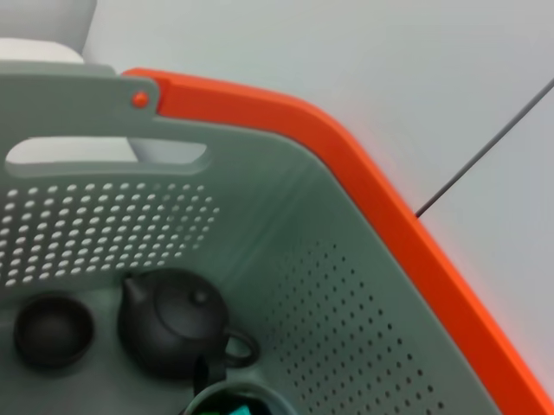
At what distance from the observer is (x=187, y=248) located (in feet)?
1.29

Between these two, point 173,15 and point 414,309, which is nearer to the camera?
point 414,309

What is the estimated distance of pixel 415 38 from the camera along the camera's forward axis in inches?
11.53

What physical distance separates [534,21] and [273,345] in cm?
27.3

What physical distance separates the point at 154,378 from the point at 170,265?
0.08 meters

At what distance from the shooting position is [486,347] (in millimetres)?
276

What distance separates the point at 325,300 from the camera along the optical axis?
354 mm

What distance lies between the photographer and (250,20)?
1.270 feet

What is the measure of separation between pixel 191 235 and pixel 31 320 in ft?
0.38

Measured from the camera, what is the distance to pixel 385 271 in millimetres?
315

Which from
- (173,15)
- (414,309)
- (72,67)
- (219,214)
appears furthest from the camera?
(173,15)

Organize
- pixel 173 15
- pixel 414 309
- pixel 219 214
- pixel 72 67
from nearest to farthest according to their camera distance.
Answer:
pixel 72 67 → pixel 414 309 → pixel 219 214 → pixel 173 15

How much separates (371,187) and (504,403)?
135 mm

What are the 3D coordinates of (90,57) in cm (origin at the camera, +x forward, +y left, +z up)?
(57.2, 20.8, 16.5)

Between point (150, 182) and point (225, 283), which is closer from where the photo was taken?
point (150, 182)

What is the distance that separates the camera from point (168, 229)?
1.198ft

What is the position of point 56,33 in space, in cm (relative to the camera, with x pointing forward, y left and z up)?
(57.2, 24.4, 19.1)

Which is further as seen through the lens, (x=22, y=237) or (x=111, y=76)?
(x=22, y=237)

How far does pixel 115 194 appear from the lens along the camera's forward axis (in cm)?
31.7

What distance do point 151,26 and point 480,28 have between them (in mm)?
317

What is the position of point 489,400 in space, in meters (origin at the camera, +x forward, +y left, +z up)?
(0.279, -0.109, -0.101)

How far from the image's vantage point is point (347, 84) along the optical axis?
33.0 cm
